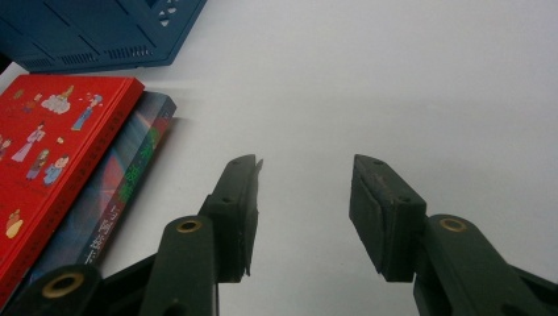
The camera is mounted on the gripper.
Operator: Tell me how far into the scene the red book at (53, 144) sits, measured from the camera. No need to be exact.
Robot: It's about 8 inches away.
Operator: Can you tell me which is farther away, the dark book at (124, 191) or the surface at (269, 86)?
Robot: The surface at (269, 86) is the more distant one.
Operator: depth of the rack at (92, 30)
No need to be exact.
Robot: 11 inches or so.
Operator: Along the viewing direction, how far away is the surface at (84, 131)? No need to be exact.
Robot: I'd say 8 inches.
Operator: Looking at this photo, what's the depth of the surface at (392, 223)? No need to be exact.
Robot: 3 inches, roughly.
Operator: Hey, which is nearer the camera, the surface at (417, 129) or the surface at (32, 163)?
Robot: It's the surface at (417, 129).
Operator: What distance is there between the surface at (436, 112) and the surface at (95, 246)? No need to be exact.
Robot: Around 9 inches, point to point.
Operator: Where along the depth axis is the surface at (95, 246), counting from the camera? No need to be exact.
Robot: Its depth is about 7 inches.
